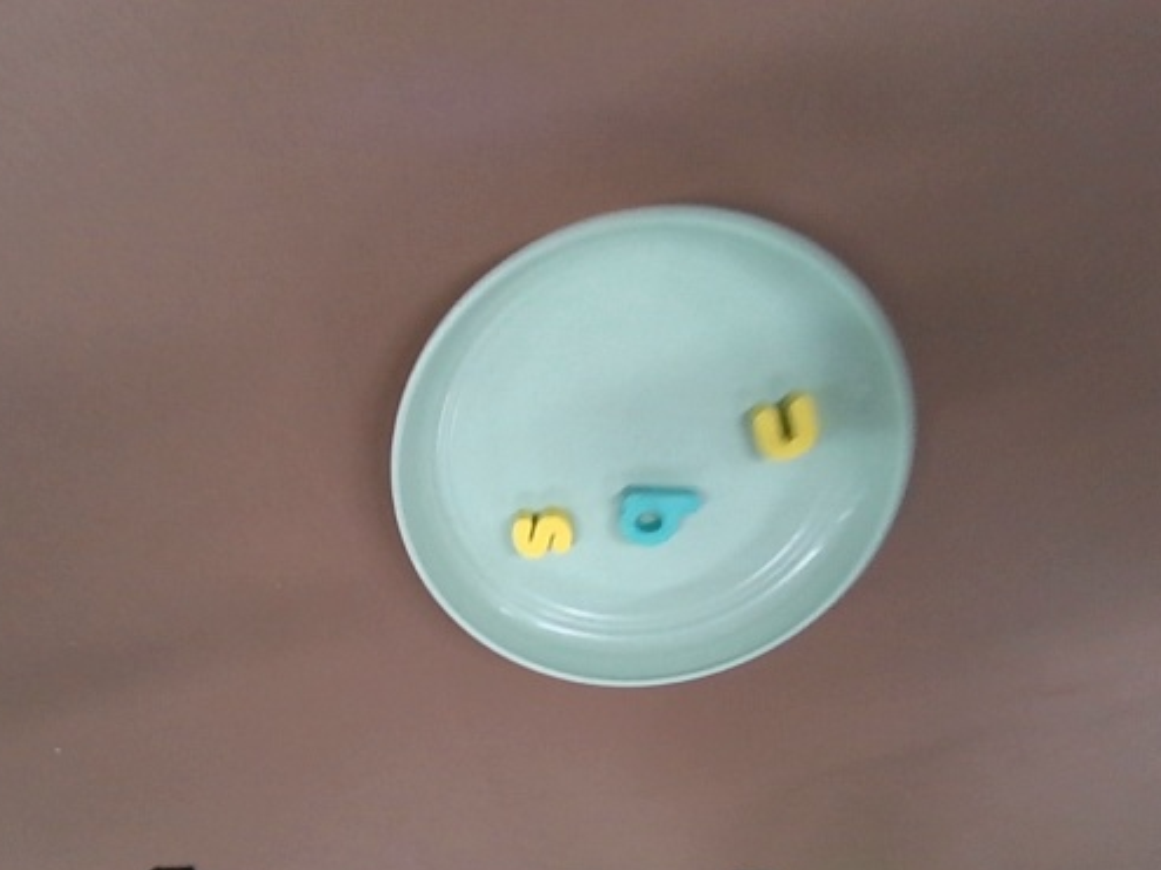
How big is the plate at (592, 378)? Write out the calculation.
Real size ≈ 19.5 cm
Edges: (393, 465), (912, 426)
Size in pixels = √((912 − 393)² + (465 − 426)²) = 520 px
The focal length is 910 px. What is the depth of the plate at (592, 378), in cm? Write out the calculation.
Distance = focal length × real size / size in pixels = 910 × 19.5 / 520 = 34.1 cm
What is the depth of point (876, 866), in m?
0.51
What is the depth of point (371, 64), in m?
0.29
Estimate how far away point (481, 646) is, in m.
0.41
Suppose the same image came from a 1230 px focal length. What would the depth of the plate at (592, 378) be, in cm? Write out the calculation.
Distance = focal length × real size / size in pixels = 1230 × 19.5 / 520 = 46.1 cm
